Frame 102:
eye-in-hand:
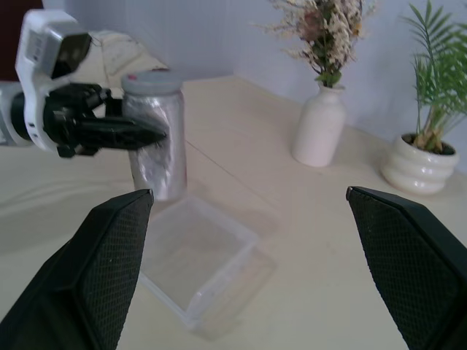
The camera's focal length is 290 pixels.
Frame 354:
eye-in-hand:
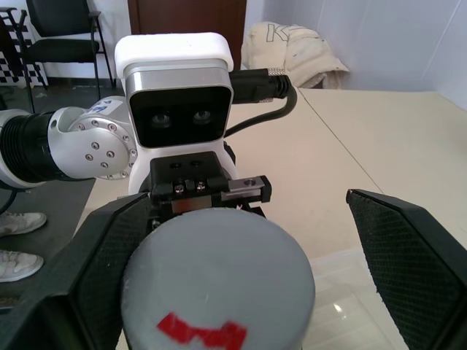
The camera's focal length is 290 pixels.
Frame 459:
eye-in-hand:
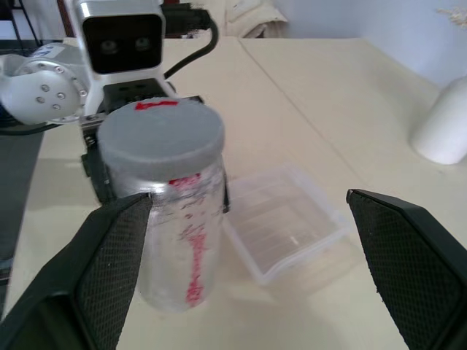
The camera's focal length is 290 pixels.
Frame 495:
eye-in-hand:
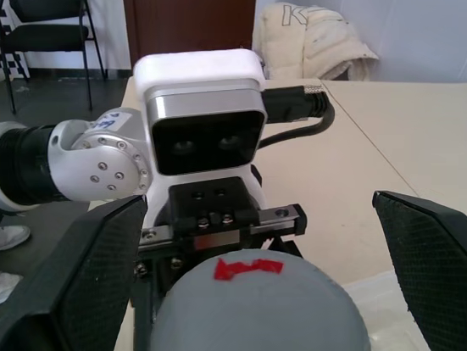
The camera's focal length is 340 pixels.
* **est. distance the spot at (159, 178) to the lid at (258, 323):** 9.8 cm
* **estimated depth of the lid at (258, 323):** 7.2 cm
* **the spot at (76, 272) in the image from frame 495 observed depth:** 6.2 cm
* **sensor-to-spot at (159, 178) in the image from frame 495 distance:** 15.6 cm
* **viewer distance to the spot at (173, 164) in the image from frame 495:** 13.5 cm
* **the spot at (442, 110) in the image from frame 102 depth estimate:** 43.4 cm
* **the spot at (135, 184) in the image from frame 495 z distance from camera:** 21.8 cm
